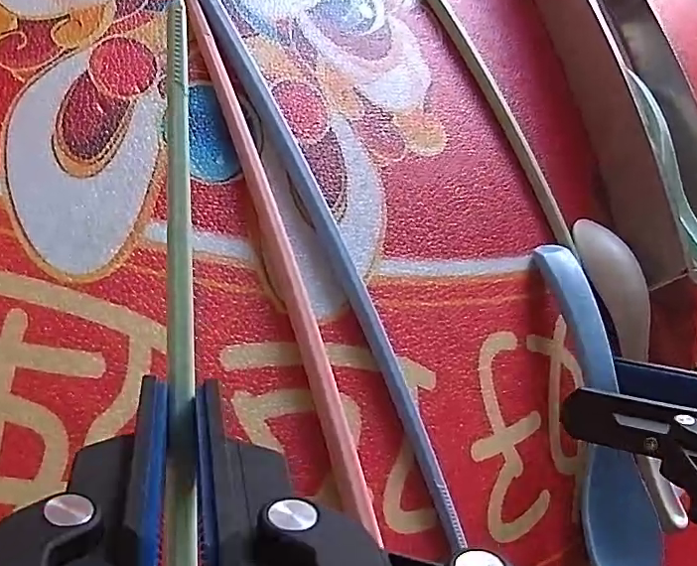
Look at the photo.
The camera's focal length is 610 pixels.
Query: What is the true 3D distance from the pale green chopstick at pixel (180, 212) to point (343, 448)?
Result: Roughly 3.4 inches in a straight line.
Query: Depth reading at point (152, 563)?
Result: Roughly 2.9 inches.
